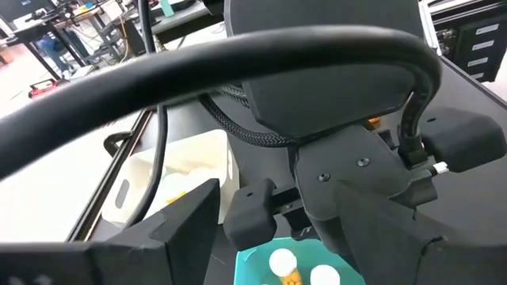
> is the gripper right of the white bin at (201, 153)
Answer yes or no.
Yes
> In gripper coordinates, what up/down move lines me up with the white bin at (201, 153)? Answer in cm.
Down 11.7 centimetres
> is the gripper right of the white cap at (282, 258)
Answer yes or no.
No
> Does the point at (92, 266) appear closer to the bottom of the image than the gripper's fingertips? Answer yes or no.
Yes
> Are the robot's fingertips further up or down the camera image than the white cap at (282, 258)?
Up
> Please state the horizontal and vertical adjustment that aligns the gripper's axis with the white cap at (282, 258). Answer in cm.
Right 1.8 centimetres / down 15.2 centimetres
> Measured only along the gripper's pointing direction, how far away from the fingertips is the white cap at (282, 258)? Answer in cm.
Around 11.9 centimetres
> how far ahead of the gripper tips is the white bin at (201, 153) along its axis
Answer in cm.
Around 33.3 centimetres
